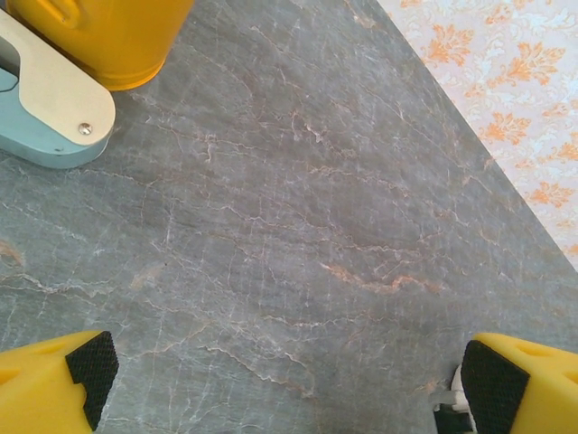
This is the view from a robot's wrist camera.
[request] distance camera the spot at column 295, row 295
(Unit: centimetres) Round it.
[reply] About 29 centimetres.
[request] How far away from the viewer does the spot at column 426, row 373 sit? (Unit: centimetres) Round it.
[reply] About 36 centimetres.
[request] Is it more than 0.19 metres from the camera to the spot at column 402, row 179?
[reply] Yes.
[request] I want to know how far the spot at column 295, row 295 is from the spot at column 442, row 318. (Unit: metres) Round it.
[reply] About 0.20 metres.
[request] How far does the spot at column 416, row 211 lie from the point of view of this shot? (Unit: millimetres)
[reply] About 394 millimetres.
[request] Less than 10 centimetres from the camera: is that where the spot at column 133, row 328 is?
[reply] No.
